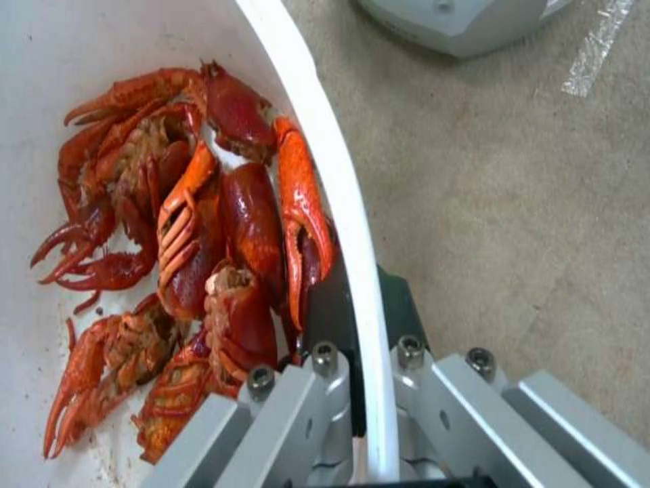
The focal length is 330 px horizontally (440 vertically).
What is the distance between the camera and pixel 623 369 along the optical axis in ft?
1.983

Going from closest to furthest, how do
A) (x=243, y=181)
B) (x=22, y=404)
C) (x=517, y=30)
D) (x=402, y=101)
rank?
(x=243, y=181) → (x=22, y=404) → (x=517, y=30) → (x=402, y=101)

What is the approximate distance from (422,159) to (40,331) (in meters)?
0.652

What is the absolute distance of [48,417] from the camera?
19.7cm

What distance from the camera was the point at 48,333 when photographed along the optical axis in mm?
200

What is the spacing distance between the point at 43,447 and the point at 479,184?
2.291 ft

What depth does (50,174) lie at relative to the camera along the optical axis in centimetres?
19.2

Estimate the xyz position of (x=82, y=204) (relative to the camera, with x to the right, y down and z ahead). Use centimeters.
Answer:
(-14.6, -1.9, 19.7)

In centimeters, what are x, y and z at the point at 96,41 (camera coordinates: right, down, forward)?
(-12.0, -8.1, 17.1)

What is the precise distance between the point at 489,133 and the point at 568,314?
30.2 centimetres

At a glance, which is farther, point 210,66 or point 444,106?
point 444,106

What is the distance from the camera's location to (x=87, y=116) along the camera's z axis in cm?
18.8

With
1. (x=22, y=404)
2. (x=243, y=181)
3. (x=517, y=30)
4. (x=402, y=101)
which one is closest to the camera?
(x=243, y=181)

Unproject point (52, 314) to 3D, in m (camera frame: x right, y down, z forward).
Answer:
(-0.168, 0.032, 0.201)

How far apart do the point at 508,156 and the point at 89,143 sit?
68.6 cm

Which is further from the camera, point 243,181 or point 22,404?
point 22,404

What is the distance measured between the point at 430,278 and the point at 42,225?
64.3 cm

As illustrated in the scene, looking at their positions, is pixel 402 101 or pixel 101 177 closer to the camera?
pixel 101 177

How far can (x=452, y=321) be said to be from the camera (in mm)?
690

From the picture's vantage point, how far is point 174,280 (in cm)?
16.5

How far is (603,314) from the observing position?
610 millimetres

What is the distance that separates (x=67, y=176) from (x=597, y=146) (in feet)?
2.578

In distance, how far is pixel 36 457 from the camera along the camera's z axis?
189 millimetres
